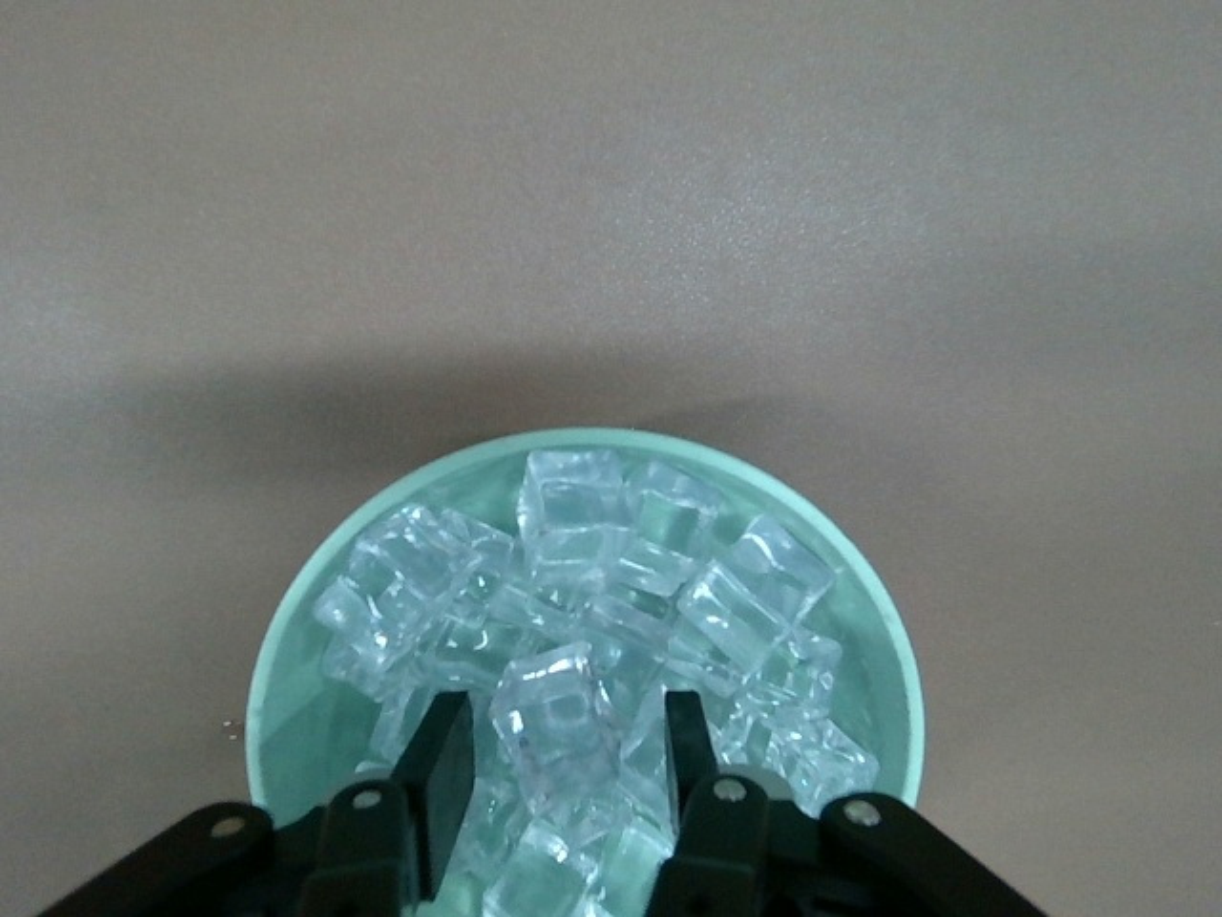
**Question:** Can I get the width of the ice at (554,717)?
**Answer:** Probably around 0.9 inches.

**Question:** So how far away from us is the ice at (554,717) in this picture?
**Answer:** The ice at (554,717) sits about 6.3 inches away.

